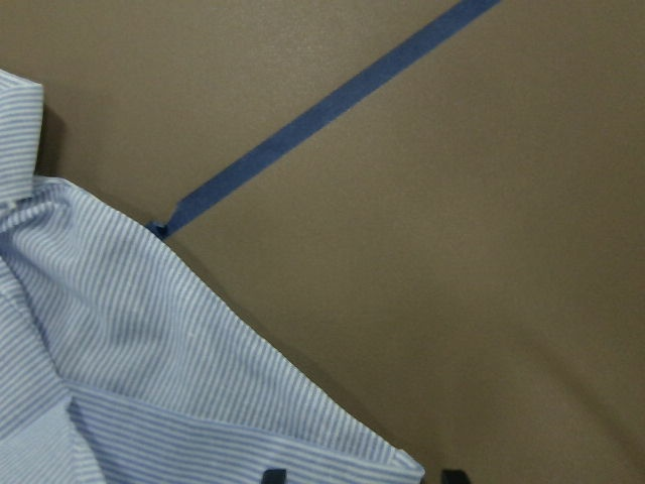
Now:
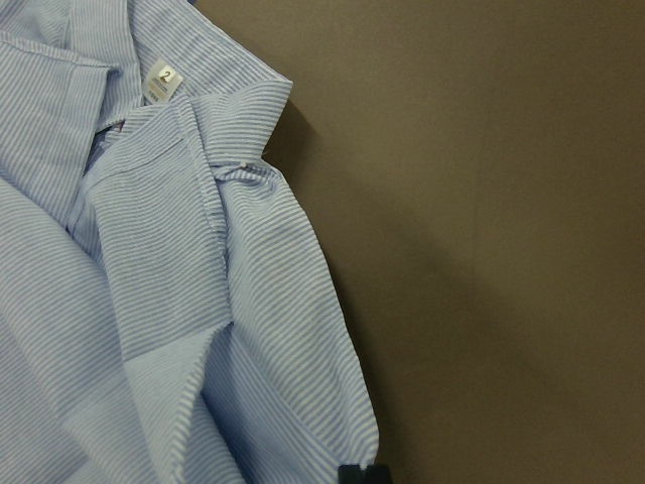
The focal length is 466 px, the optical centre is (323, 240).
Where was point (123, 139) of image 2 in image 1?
out of view
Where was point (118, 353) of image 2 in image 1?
out of view
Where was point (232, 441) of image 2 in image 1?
out of view
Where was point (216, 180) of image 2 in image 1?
out of view
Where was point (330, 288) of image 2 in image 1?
moved
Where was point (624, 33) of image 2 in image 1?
out of view
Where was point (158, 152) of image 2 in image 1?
out of view
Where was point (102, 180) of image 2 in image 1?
out of view
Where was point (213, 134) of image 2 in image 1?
out of view
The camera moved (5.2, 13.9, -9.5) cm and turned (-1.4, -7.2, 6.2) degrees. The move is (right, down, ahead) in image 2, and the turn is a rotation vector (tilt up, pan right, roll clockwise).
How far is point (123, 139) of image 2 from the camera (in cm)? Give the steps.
Same point in image 1: out of view, so can't triangulate
Depth ≈ 23.7 cm
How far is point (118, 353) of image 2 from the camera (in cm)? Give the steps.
Same point in image 1: out of view, so can't triangulate
Depth ≈ 20.8 cm
